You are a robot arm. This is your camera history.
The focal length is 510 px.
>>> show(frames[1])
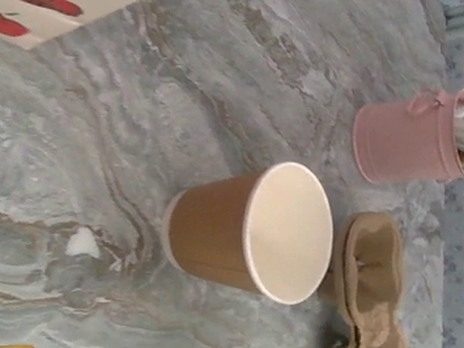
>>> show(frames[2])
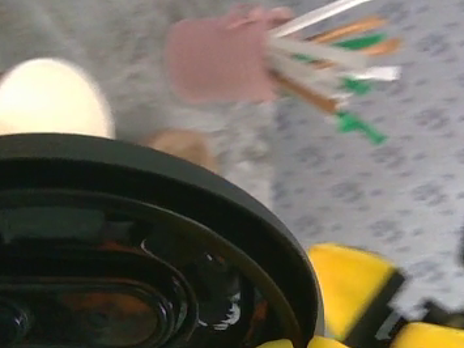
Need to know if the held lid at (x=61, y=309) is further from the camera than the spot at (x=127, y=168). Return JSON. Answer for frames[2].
{"answer": true}

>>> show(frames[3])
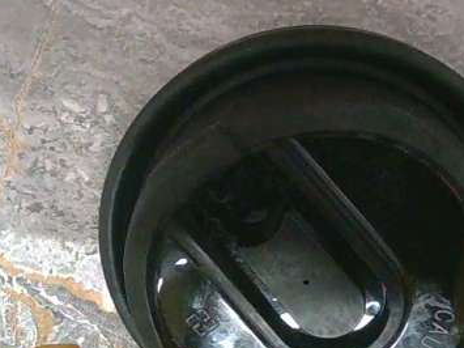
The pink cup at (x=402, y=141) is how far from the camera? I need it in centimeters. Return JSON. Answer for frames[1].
{"answer_cm": 51.5}

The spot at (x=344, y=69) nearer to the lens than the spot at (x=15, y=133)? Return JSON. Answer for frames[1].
{"answer": false}

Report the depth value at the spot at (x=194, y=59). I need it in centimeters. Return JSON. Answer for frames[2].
{"answer_cm": 53.5}

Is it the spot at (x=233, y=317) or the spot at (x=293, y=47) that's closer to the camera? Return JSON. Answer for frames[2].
{"answer": "spot at (x=233, y=317)"}

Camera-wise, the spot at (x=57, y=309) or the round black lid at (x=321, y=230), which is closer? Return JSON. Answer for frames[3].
{"answer": "round black lid at (x=321, y=230)"}

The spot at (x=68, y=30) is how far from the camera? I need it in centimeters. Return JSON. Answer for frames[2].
{"answer_cm": 43.4}

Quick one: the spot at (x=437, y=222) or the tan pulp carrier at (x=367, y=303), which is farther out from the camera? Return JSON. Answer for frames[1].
{"answer": "spot at (x=437, y=222)"}

